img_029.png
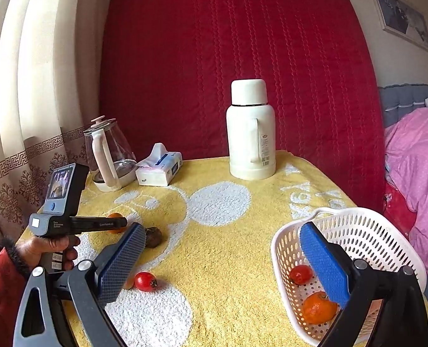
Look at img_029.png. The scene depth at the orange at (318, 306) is 5.4 inches.
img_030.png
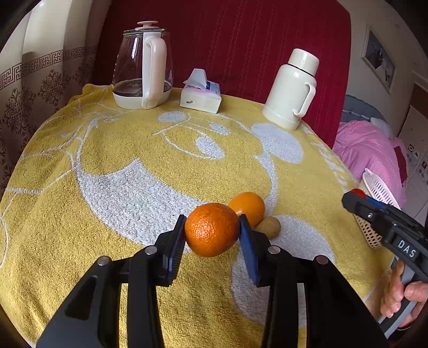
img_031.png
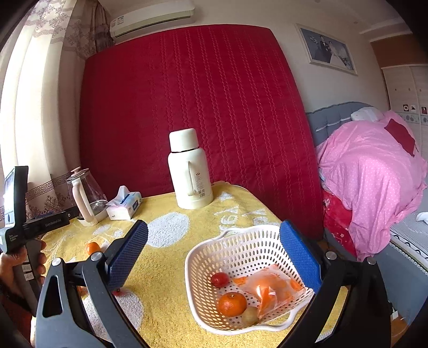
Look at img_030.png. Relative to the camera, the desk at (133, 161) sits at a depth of 8.1 inches.
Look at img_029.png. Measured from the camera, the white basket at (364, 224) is 7.8 inches away.
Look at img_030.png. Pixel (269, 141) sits 12.6 inches from the camera.
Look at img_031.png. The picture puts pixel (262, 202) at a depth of 40.2 inches.
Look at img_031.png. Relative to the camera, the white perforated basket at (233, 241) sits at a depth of 10.1 inches.
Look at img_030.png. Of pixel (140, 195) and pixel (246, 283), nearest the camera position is pixel (246, 283).
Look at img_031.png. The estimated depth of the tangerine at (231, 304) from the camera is 6.5 inches.
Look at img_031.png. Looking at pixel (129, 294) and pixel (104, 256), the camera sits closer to pixel (104, 256).
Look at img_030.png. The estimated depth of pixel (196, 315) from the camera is 3.8 inches.
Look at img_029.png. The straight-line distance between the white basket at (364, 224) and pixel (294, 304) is 5.6 inches.
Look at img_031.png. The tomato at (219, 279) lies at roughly 8.8 inches from the camera.
